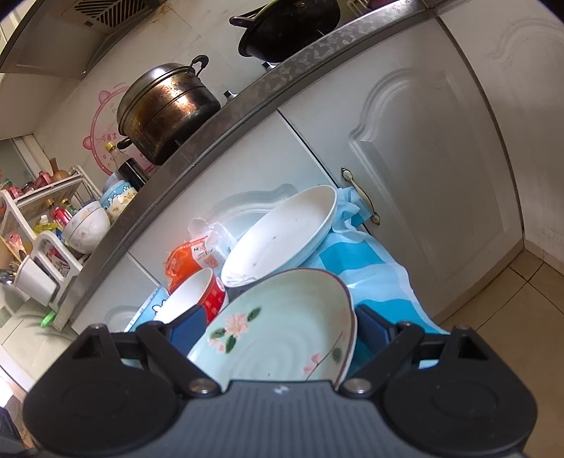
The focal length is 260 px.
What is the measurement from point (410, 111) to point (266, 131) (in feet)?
0.870

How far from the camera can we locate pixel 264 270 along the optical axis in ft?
1.032

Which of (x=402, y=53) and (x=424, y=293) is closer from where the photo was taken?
(x=402, y=53)

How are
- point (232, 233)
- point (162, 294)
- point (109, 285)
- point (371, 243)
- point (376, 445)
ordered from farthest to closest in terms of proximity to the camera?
point (109, 285), point (232, 233), point (162, 294), point (371, 243), point (376, 445)

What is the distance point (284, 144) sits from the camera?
1.346 ft

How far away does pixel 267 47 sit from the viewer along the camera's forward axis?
0.498 meters

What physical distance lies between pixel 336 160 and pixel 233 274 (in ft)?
0.833

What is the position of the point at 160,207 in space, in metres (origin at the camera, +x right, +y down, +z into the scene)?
(-0.216, -0.070, 0.433)

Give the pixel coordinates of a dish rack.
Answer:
[51,242]

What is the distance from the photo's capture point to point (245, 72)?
77.1cm

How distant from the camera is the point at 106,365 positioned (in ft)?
0.180

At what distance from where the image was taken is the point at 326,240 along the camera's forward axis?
0.901 ft

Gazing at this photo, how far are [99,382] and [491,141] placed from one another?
0.683 m

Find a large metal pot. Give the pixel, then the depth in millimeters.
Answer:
(166,106), 501 millimeters

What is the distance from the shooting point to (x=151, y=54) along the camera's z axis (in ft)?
2.298

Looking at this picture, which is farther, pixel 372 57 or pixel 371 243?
pixel 372 57

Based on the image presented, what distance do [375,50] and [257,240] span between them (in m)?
0.390

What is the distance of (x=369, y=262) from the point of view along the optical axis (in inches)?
8.53

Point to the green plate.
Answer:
(279,338)

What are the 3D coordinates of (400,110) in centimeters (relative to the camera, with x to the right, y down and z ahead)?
(21.3, -24.4, 38.8)
